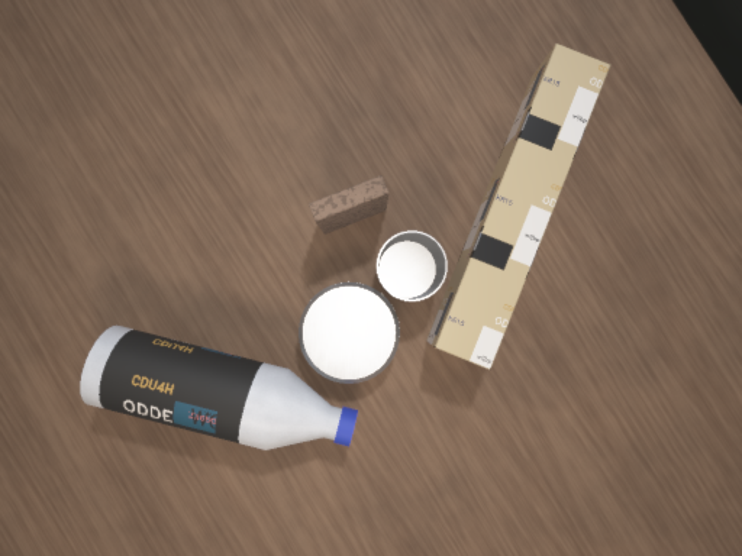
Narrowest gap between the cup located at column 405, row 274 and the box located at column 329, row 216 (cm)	2.9 centimeters
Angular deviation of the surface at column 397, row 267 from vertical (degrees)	90 deg
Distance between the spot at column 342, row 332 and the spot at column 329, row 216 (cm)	10.1 centimeters
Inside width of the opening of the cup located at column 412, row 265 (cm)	5.3 centimeters
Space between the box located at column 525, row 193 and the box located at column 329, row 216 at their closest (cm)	7.7 centimeters
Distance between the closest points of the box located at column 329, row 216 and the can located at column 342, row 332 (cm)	4.7 centimeters
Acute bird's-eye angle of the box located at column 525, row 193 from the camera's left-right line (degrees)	68 deg
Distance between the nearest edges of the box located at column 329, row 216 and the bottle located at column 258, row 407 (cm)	11.9 centimeters
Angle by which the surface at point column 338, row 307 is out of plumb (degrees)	90 deg
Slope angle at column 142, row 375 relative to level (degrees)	12 deg
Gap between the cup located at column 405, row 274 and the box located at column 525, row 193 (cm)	1.2 centimeters
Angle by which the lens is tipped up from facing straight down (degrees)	2 deg
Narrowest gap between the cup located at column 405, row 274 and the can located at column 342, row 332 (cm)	0.5 centimeters
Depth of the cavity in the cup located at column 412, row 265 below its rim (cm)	5.5 centimeters
